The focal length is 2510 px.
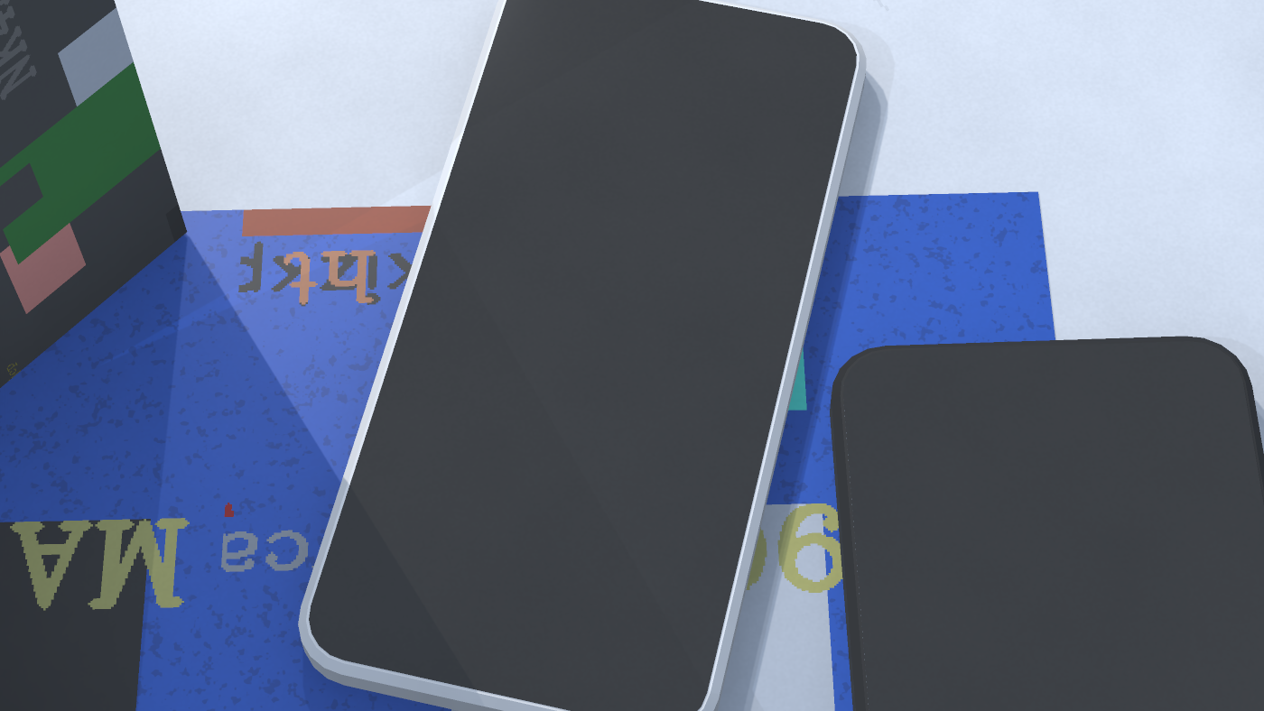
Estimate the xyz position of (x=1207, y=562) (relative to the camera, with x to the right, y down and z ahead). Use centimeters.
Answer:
(9.8, 3.5, 42.9)

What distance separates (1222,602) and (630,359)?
11.1 cm

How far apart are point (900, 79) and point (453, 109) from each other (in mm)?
87

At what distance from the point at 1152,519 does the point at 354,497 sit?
0.138 m

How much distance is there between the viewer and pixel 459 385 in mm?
447

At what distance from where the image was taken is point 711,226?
0.462 meters

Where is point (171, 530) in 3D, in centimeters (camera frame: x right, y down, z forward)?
(-8.1, 3.1, 44.3)

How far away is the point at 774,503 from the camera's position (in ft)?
1.457

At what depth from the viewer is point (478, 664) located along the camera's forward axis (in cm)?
42.1

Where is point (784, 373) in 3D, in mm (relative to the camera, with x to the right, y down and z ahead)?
(27, 3, 448)

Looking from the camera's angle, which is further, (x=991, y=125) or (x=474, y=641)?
(x=991, y=125)

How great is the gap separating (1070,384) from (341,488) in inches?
5.11

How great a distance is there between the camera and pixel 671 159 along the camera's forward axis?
1.540 ft

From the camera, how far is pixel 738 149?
470mm

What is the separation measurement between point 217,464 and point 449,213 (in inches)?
2.47

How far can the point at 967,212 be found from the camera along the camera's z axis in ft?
1.551

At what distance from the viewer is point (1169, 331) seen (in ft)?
1.511

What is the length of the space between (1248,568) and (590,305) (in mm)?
124

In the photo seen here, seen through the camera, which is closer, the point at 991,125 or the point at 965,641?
the point at 965,641

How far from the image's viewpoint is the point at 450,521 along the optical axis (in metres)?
0.434
